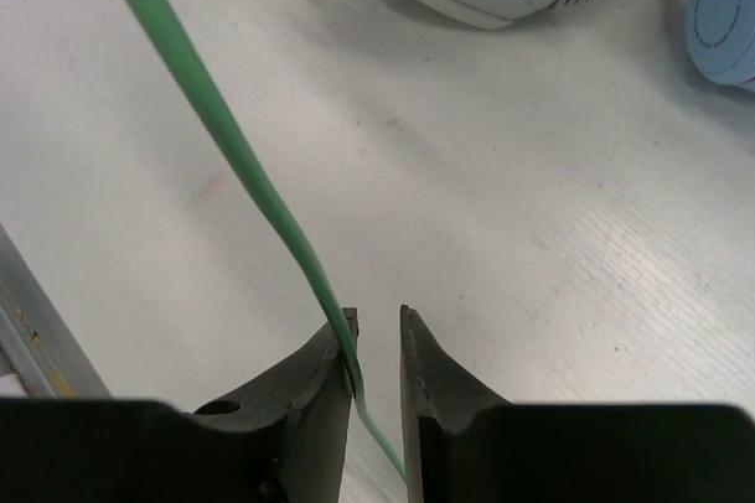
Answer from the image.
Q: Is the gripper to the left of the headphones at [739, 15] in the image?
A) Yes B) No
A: A
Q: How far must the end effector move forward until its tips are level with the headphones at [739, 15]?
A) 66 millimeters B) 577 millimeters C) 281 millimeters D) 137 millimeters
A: D
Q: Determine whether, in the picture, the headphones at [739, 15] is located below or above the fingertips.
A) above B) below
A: A
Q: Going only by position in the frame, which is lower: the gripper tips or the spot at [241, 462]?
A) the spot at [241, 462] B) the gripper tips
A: A
